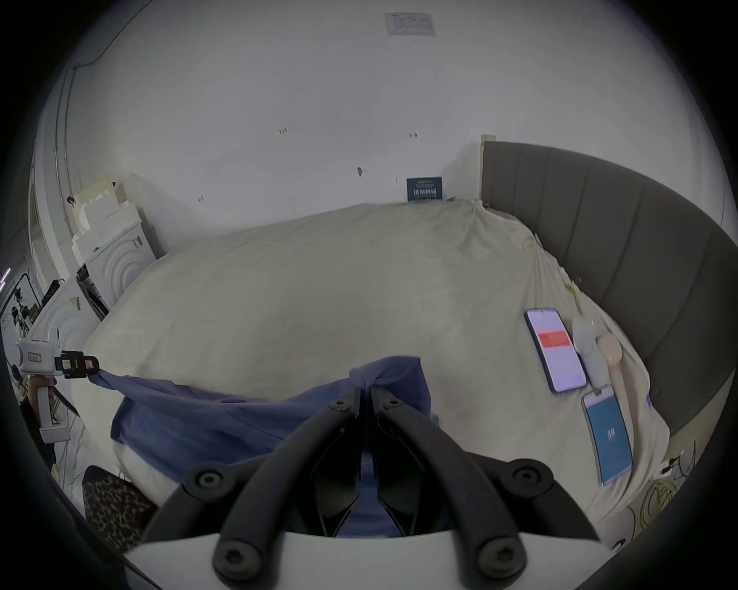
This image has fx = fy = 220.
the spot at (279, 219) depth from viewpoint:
109.2 cm
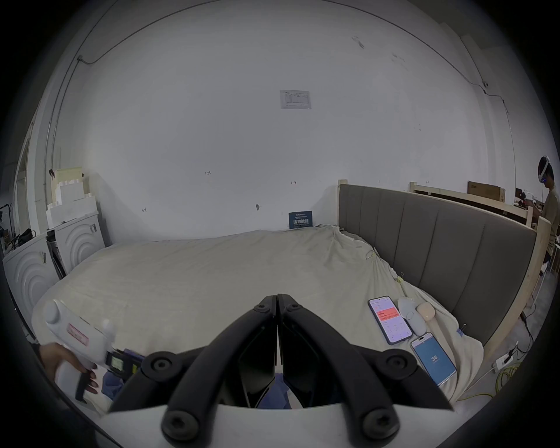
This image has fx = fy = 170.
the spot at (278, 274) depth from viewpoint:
62.1 cm
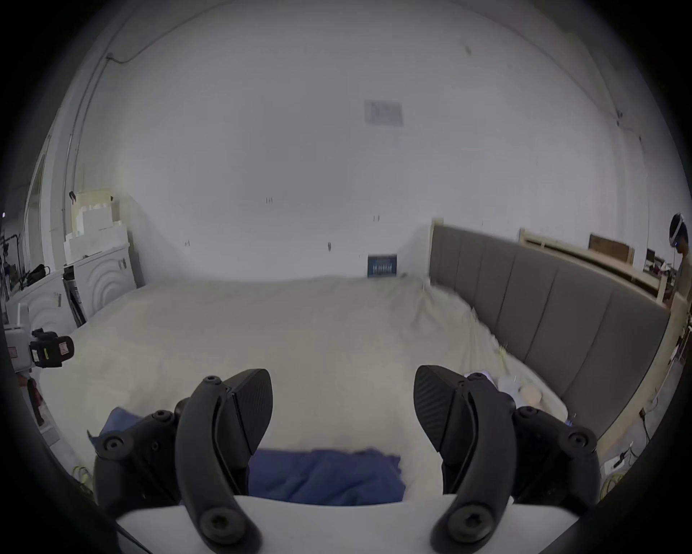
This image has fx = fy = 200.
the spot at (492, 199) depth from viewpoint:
108.9 cm
